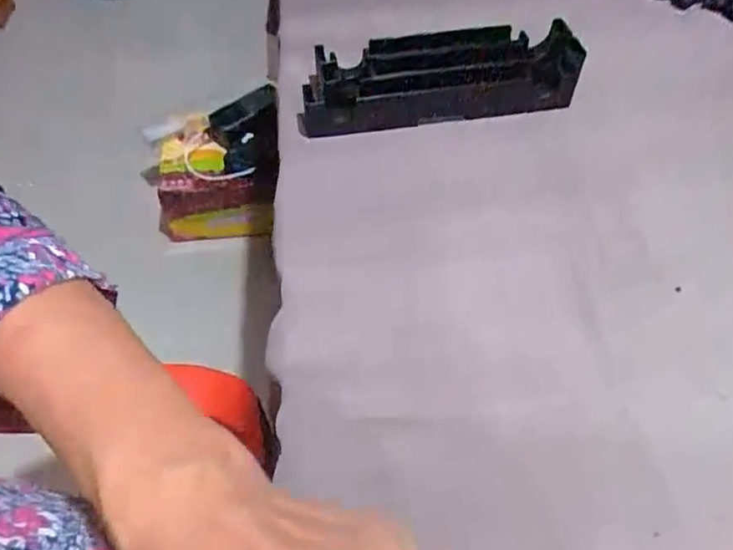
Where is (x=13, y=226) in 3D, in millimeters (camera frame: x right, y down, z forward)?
(-161, -22, 287)

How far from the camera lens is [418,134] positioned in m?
0.467

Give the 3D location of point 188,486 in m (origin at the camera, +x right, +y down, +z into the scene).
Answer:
(-0.061, 0.073, 0.216)

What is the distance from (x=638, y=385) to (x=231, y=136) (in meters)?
0.887

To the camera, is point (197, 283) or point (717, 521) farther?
point (197, 283)

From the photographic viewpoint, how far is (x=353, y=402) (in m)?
0.323

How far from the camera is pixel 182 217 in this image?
107.2 centimetres

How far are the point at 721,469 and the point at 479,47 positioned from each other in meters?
0.326

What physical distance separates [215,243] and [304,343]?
792mm

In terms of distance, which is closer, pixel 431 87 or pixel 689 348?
pixel 689 348

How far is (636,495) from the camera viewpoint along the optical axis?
0.284 meters

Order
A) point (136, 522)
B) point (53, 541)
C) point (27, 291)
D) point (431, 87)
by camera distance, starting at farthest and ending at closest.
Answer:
point (431, 87)
point (53, 541)
point (27, 291)
point (136, 522)

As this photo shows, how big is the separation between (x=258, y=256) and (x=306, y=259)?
74.8cm

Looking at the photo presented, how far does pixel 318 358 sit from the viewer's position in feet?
1.106

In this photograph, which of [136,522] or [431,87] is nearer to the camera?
[136,522]

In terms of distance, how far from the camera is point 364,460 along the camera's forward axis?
303 millimetres

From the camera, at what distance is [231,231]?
1082 millimetres

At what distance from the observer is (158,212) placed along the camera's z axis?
1070mm

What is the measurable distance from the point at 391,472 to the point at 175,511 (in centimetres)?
11.6

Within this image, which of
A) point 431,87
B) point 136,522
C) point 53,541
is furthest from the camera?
point 431,87

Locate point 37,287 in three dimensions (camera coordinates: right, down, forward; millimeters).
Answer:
(-138, 5, 264)

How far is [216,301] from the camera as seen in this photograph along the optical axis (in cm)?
115.5

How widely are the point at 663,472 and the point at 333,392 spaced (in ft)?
0.528
